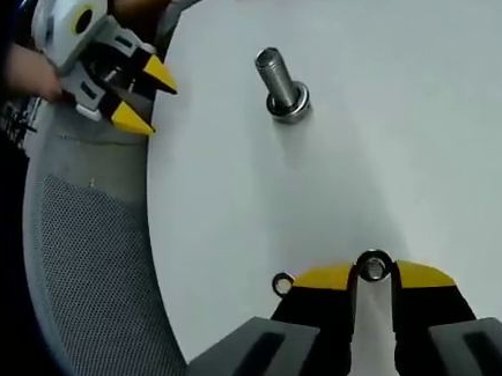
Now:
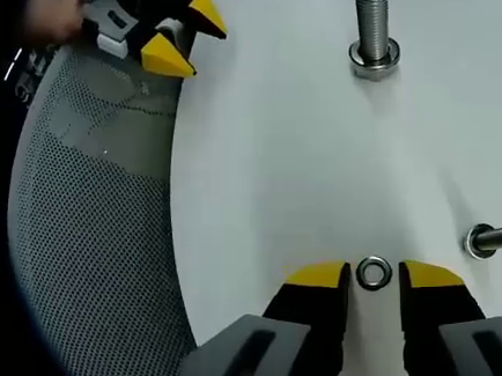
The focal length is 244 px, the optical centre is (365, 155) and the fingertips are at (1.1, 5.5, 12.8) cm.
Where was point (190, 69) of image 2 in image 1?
[151, 130]
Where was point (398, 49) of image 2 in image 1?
[307, 94]
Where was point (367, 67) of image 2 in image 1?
[281, 115]
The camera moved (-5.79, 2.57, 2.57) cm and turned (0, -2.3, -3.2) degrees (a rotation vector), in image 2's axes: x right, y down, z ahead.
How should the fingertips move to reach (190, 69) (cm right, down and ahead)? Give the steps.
In image 1: (151, 130)
Lens distortion: too large to triangulate
Depth by eye ≈ 13.9 cm
Right of the camera ≈ -13.0 cm
Down from the camera ≈ -6.4 cm
Offset = (right, down, depth) - fingertips = (-13.0, -6.4, 13.9) - (1.1, 5.5, 12.8) = (-14.1, -11.9, 1.1) cm
Between the fingers? no
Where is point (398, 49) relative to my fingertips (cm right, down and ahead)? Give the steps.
In image 1: (307, 94)
Lens distortion: small
Corrected for the turn = (307, 94) rotated by (0, 2.3, 3.2) degrees = (321, 92)
Disparity in x = 321 - 398 = -77 px
Pixels from centre = 321 - 365 = -44 px
Depth = (focal length · move right - pixels from centre · move ahead) / disparity = (244 · (-5.79) - (-44) · 2.57) / (-77) = (-1412.76 - (-113.08)) / (-77) = -1299.68 / (-77) = 16.9 cm
Right of the camera ≈ 2.5 cm
Down from the camera ≈ -7.9 cm
Offset = (right, down, depth) - fingertips = (2.5, -7.9, 16.9) - (1.1, 5.5, 12.8) = (1.4, -13.4, 4.1) cm
Between the fingers? no
